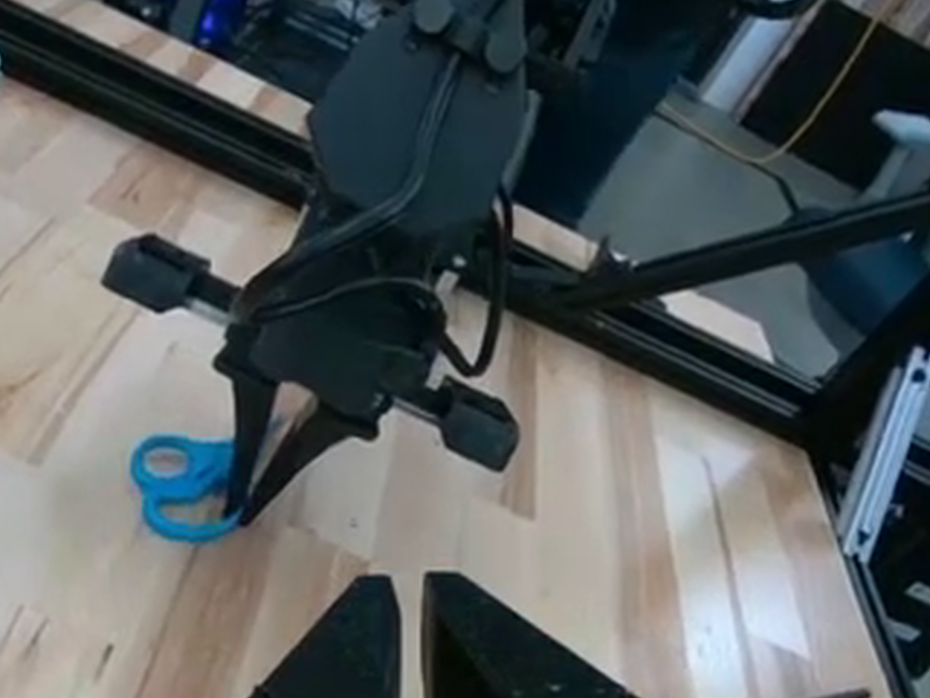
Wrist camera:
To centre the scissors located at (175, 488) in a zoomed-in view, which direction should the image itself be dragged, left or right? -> right
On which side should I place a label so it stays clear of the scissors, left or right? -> right
